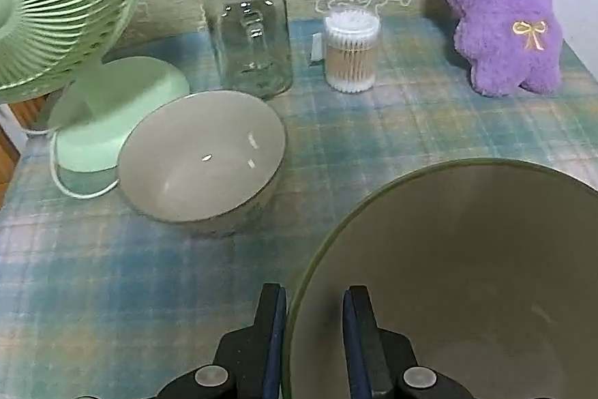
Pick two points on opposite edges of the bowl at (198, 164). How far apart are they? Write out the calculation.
Actual size ≈ 11.1 cm
Edges: (180, 225), (223, 91)
Size in pixels = √((223 − 180)² + (225 − 91)²) = 141 px
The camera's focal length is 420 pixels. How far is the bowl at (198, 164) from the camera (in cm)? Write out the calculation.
Depth = focal length × actual size ÷ size in pixels = 420 × 11.1 ÷ 141 = 33.1 cm
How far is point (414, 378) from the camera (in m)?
0.076
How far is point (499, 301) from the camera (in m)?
0.142
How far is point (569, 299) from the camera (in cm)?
12.9
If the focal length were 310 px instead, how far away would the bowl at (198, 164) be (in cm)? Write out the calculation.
Depth = focal length × actual size ÷ size in pixels = 310 × 11.1 ÷ 141 = 24.4 cm
